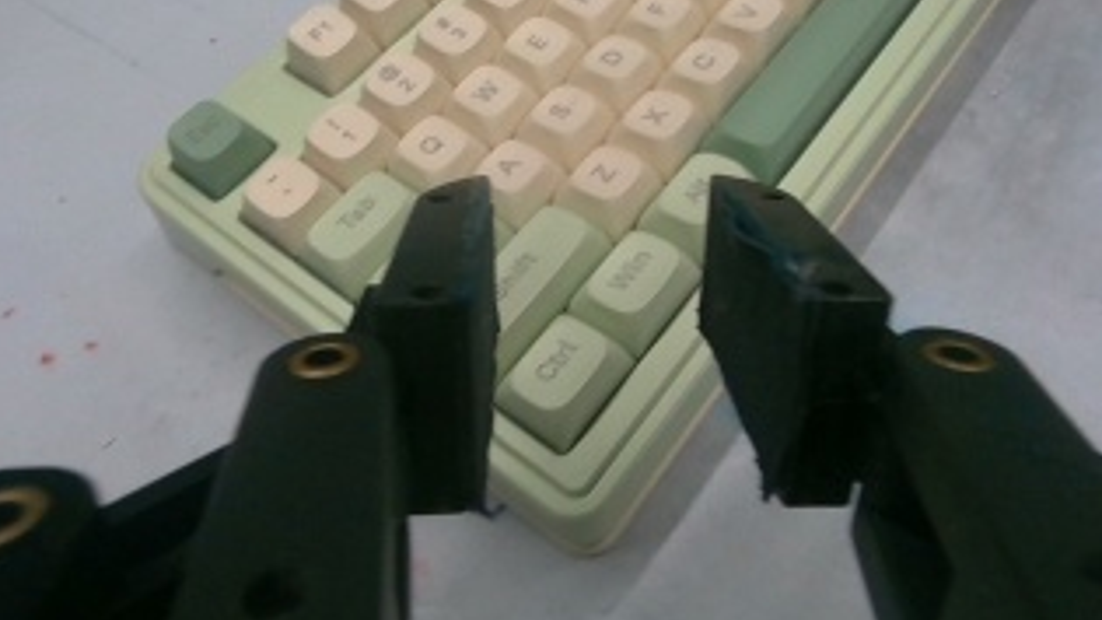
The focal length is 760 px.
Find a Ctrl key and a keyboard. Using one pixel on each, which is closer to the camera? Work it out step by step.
Ctrl key: at (561, 383), depth ≈ 13.8 cm
Keyboard: at (617, 36), depth ≈ 17.9 cm
Depths: 13.8 < 17.9
Answer: Ctrl key
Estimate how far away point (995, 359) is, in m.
0.076
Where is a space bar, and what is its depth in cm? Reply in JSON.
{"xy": [767, 124], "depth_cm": 16.1}
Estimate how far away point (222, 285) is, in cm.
20.0
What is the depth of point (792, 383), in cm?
8.3
